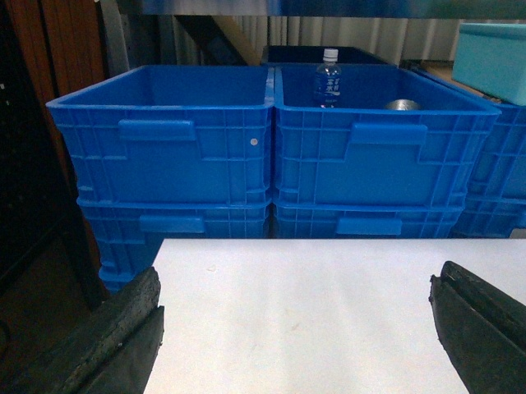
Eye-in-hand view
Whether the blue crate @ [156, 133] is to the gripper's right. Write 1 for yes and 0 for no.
0
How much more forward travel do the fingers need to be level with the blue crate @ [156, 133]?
36.0 centimetres
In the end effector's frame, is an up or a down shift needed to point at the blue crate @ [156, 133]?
down
